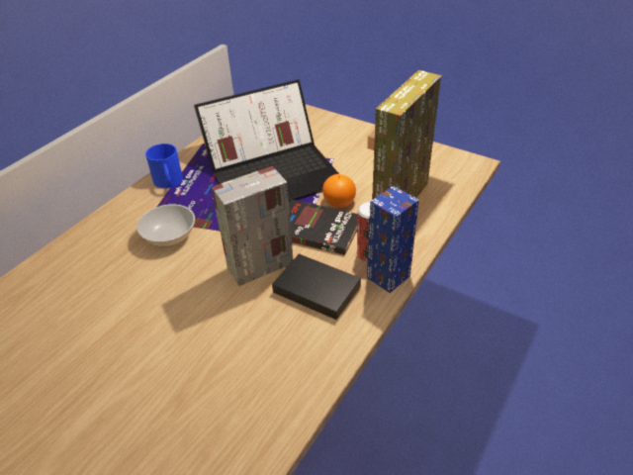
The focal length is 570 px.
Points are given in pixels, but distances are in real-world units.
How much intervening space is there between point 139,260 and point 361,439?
96.9 cm

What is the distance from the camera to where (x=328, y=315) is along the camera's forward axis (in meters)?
1.15

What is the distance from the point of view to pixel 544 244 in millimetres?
2466

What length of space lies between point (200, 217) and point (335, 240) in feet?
1.16

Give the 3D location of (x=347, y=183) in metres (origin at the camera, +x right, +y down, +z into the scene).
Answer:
(0.075, -0.130, 1.366)

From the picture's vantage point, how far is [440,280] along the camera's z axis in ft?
7.64

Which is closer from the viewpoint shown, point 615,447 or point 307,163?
point 307,163

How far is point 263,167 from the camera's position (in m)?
1.53

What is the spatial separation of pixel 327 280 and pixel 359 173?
16.84 inches

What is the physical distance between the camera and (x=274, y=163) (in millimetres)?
1539

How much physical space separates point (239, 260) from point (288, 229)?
0.12 m

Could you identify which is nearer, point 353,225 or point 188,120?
point 353,225

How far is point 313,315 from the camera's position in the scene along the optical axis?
45.51 inches

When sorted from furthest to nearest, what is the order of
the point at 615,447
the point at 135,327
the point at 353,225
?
the point at 615,447, the point at 353,225, the point at 135,327

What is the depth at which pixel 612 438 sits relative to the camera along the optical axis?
5.893 feet

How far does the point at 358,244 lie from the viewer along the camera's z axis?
4.088ft

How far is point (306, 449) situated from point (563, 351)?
1423 millimetres

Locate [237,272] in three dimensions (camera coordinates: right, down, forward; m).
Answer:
(-0.166, 0.074, 1.195)

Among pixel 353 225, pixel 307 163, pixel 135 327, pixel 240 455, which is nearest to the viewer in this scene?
pixel 240 455

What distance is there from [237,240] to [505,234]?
171.0cm

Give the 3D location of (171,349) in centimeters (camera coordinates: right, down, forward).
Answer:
(-28.3, 21.9, 110.2)

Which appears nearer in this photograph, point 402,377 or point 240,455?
point 240,455

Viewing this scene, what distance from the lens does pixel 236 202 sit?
3.551ft
